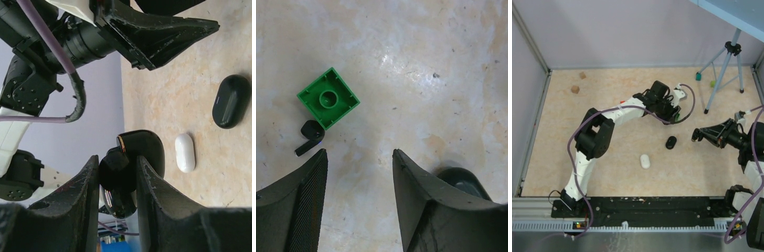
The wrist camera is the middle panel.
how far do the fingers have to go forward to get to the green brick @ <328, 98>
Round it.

Approx. 4 cm

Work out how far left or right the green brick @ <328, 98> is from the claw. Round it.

2 cm left

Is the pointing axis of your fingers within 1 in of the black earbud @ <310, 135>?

No

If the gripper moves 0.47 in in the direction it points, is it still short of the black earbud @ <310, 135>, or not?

Yes

